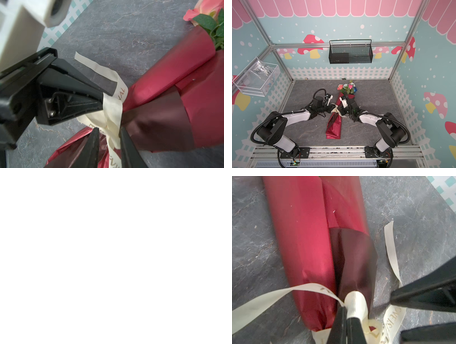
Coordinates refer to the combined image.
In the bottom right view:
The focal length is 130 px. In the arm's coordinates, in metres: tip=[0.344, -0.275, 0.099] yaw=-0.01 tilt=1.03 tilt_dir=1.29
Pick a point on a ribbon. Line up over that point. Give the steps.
Ribbon: at (356, 303)
Spot straight below the gripper: (327, 316)
Error right in the picture ≈ 0.005 m
Error up in the picture ≈ 0.007 m
Picture right, in the arm's axes = (cos(yaw), sin(yaw)) = (cos(-0.01), sin(-0.01)) = (1.000, -0.010)
Picture up, in the arm's axes = (-sin(yaw), cos(yaw)) = (0.010, 1.000)
Move = error right × picture right + error up × picture up = 0.005 × (1.000, -0.010) + 0.007 × (0.010, 1.000) = (0.005, 0.007) m
Goal = tip + move = (0.344, -0.275) + (0.005, 0.007) = (0.349, -0.268) m
Distance to move = √(0.005² + 0.007²) = 0.009 m
Lined up to begin with (within 0.02 m)? 0.009 < 0.02, so yes
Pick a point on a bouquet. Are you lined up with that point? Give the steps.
Bouquet: at (299, 229)
Spot straight below the gripper: (327, 316)
Error right in the picture ≈ -0.042 m
Error up in the picture ≈ 0.081 m
Picture right, in the arm's axes = (cos(yaw), sin(yaw)) = (cos(-0.01), sin(-0.01)) = (1.000, -0.010)
Picture up, in the arm's axes = (-sin(yaw), cos(yaw)) = (0.010, 1.000)
Move = error right × picture right + error up × picture up = -0.042 × (1.000, -0.010) + 0.081 × (0.010, 1.000) = (-0.041, 0.081) m
Goal = tip + move = (0.344, -0.275) + (-0.041, 0.081) = (0.303, -0.194) m
Distance to move = √((-0.041)² + 0.081²) = 0.091 m
Lined up (within 0.02 m)? 0.091 ≥ 0.02, so no
